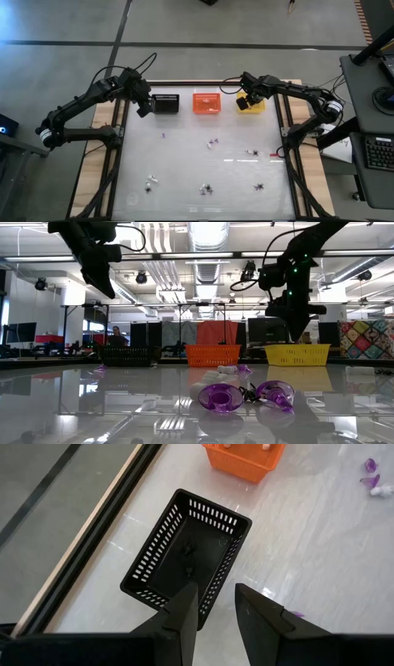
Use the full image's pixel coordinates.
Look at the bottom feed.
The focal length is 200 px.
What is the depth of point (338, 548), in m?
0.301
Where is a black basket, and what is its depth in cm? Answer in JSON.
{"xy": [161, 546], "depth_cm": 29.0}
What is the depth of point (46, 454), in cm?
137.3
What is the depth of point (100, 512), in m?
0.314
